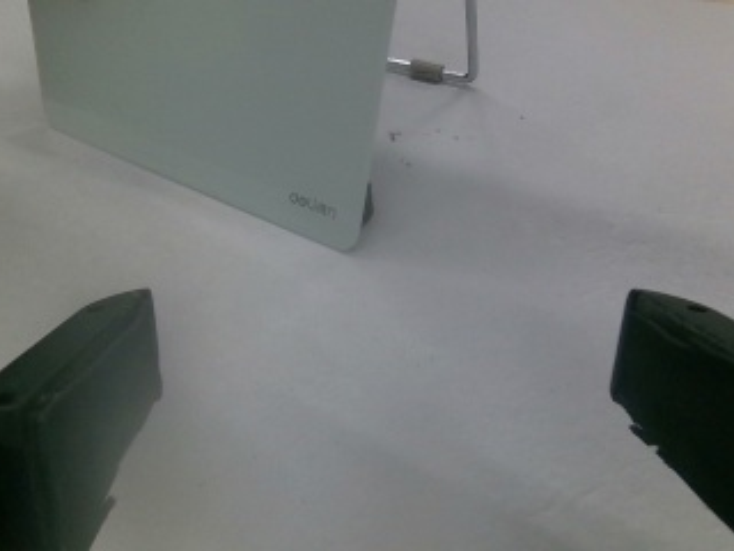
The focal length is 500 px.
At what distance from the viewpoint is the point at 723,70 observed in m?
0.26

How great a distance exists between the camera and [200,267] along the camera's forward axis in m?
0.18

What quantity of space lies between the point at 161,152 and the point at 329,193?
94mm

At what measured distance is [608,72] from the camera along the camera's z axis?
26.5 centimetres

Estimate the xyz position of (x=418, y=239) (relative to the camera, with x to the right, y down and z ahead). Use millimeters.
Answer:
(19, -13, 189)

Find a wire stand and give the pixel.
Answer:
[425, 70]

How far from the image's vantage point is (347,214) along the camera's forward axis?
17.9 centimetres

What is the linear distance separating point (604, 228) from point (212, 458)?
6.08 inches

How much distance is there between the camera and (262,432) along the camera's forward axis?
139 mm

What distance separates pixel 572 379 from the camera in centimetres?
14.6

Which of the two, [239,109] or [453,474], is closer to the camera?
[453,474]

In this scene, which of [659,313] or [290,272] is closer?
[659,313]

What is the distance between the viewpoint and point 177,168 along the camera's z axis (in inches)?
8.65

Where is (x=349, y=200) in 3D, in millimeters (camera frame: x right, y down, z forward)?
(-6, -26, 177)

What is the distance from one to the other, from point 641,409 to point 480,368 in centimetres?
6.4

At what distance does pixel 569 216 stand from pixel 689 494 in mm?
101

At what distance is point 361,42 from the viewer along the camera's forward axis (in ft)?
0.50
